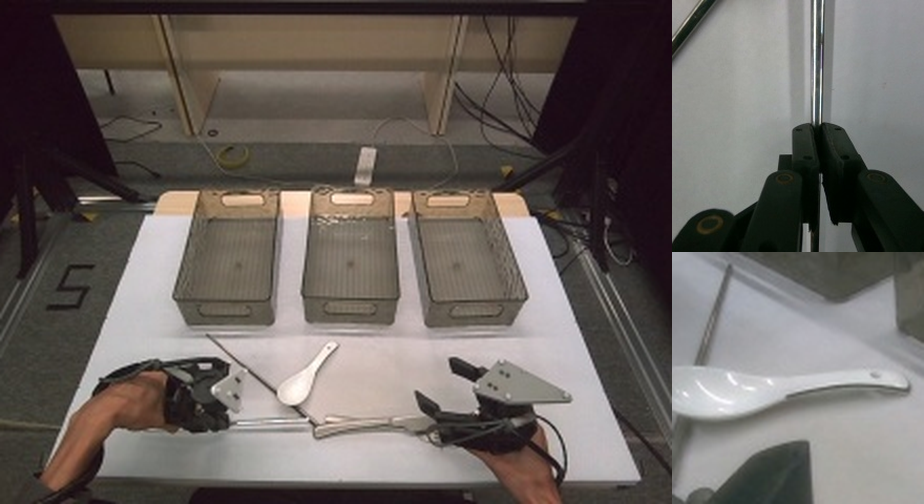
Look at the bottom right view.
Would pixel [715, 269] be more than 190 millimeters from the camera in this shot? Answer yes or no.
yes
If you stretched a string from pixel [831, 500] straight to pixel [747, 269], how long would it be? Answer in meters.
approximately 0.252 meters
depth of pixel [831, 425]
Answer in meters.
approximately 0.274 meters
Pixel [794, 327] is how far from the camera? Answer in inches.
approximately 14.1 inches
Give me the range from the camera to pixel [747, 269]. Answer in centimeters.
approximately 43.6 centimeters
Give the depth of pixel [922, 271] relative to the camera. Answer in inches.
approximately 11.4 inches
